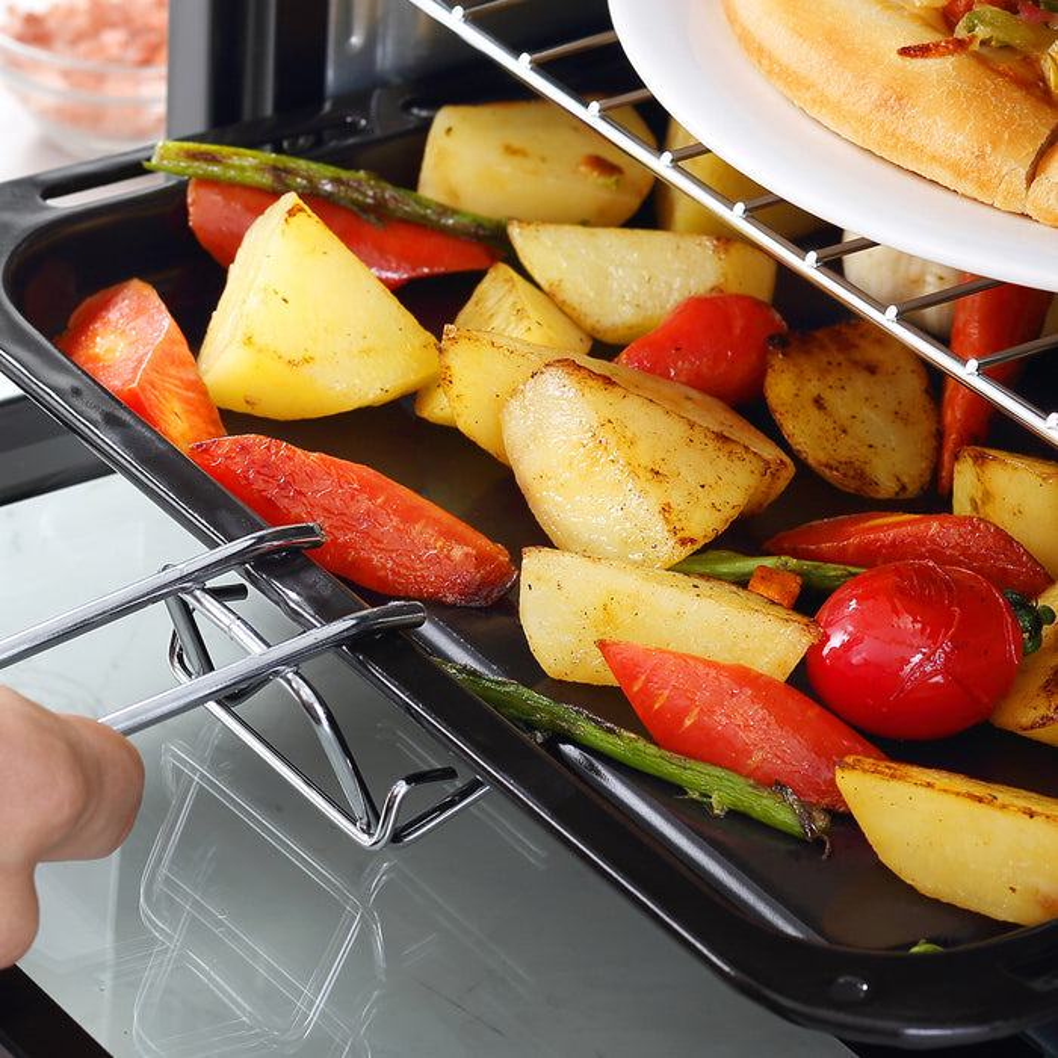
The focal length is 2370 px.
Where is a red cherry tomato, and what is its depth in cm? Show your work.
Pixel: (915, 650)
Endpoints: (806, 664), (1020, 637)
Apparent size = √((1020 − 806)² + (664 − 637)²) = 216 px
True size ≈ 3.9 cm
Depth = focal length × true size ÷ apparent size = 2370 × 3.9 ÷ 216 = 42.8 cm
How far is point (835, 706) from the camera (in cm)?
43.2
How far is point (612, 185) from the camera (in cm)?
56.6
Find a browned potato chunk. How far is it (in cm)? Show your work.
Pixel: (649, 617)
Endpoints: (519, 602), (818, 635)
Apparent size = √((818 − 519)² + (635 − 602)²) = 301 px
True size ≈ 5.5 cm
Depth = focal length × true size ÷ apparent size = 2370 × 5.5 ÷ 301 = 43.3 cm
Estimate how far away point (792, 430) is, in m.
0.50
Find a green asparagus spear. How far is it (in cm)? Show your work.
Pixel: (647, 754)
Endpoints: (439, 664), (825, 833)
Apparent size = √((825 − 439)² + (833 − 664)²) = 421 px
True size ≈ 7.4 cm
Depth = focal length × true size ÷ apparent size = 2370 × 7.4 ÷ 421 = 41.7 cm
